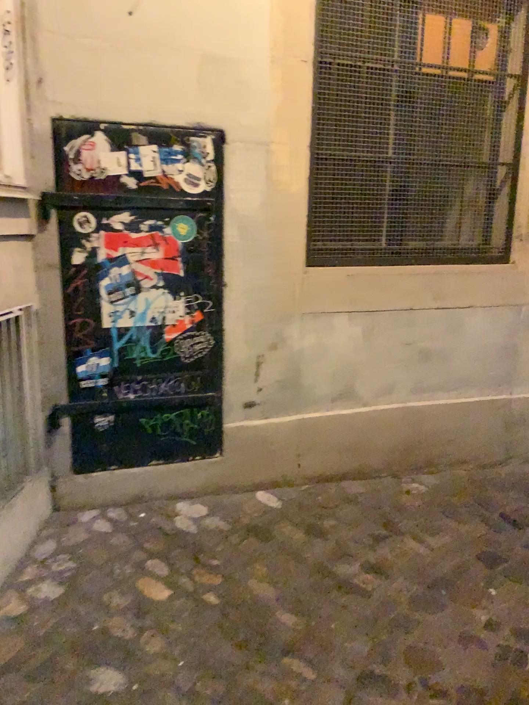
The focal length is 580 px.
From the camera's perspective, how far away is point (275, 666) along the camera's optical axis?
5.06 ft

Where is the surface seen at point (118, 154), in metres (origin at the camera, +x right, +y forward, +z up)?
(-0.50, 2.01, 0.66)

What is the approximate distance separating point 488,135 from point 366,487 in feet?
5.58

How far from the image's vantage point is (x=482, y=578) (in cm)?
196

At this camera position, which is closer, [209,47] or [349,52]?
[209,47]

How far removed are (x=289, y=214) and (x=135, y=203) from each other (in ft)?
1.93

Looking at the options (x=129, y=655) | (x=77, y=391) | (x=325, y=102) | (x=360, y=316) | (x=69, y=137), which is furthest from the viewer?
(x=360, y=316)

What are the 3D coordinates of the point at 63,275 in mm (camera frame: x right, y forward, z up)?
(-701, 2045, 243)

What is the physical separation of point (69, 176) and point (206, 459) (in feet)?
3.89

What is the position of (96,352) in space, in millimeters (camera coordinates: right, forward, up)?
(-609, 2129, -28)

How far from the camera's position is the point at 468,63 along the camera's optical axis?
2.60 meters

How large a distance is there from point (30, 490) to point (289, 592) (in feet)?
3.05

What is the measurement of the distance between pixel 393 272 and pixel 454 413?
2.46 ft

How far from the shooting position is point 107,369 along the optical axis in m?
2.15

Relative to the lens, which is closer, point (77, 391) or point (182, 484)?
point (77, 391)

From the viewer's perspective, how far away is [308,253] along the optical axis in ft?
7.93

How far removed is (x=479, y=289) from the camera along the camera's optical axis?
262cm

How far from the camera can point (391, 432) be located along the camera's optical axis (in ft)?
8.59

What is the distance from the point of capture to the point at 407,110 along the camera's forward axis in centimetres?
255

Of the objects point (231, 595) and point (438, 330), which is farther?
point (438, 330)

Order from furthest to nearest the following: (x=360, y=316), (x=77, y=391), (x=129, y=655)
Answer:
(x=360, y=316), (x=77, y=391), (x=129, y=655)

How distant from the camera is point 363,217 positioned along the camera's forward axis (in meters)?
2.52

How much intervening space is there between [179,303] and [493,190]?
63.5 inches
